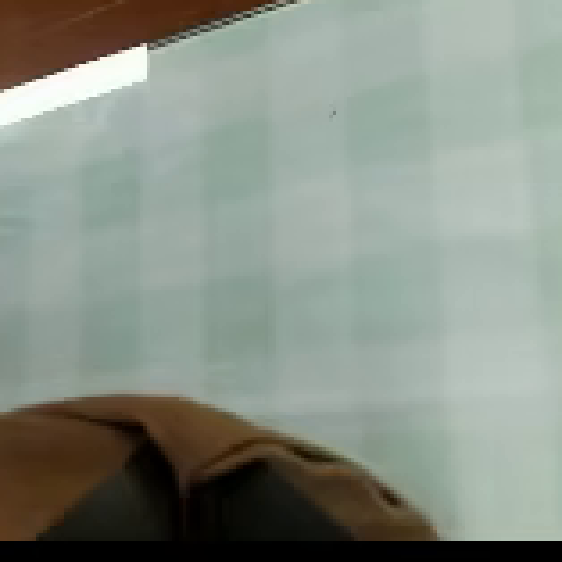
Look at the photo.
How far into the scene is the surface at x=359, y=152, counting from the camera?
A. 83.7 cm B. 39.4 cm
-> B. 39.4 cm
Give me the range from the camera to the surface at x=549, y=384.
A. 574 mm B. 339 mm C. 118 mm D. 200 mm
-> B. 339 mm
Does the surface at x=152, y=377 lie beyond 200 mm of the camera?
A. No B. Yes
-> B. Yes
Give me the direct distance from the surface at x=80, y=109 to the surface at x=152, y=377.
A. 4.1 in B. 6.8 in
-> B. 6.8 in
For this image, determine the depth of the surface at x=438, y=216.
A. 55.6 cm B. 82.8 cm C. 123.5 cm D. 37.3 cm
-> D. 37.3 cm
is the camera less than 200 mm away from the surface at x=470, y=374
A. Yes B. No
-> B. No
